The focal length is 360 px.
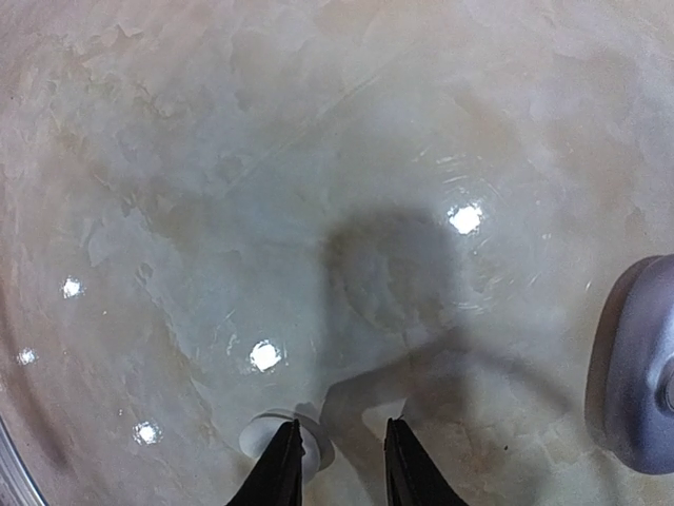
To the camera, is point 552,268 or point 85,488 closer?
point 552,268

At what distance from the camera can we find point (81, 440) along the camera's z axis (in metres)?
0.136

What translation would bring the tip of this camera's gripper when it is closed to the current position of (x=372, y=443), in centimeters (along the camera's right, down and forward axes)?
(0.9, 0.7, 0.8)

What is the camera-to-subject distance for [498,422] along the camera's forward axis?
0.300 ft

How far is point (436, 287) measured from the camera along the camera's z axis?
9.7cm

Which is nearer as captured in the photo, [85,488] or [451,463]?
[451,463]

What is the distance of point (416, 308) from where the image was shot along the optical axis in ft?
0.322

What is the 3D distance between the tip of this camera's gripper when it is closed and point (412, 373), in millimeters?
27

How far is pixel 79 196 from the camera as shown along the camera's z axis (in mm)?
133

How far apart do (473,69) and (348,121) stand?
0.042m

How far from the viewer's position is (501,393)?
9.2 centimetres

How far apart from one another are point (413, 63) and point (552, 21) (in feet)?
0.169

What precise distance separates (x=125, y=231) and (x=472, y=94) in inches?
5.20

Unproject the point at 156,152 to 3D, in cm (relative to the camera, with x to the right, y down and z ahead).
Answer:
(-6.9, -3.8, 12.1)

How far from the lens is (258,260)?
0.360ft

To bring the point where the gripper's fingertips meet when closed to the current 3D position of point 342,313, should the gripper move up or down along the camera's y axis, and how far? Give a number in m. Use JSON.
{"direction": "up", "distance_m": 0.035}

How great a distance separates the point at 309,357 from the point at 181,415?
0.060 meters

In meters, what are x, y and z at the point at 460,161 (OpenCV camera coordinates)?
(0.034, -0.025, 0.095)

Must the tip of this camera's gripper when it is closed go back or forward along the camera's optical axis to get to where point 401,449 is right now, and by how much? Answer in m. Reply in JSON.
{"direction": "back", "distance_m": 0.019}

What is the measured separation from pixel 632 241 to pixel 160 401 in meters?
0.173

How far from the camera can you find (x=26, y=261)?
0.146 meters

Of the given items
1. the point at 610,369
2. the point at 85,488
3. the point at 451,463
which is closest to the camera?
the point at 610,369

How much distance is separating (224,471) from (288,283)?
7.9 cm

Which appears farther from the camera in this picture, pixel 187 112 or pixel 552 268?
pixel 187 112

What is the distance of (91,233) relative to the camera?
13.0cm

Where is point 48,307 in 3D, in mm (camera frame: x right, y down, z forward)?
(-147, 28, 140)

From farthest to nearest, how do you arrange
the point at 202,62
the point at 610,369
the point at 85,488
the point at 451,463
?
the point at 85,488 > the point at 202,62 > the point at 451,463 > the point at 610,369
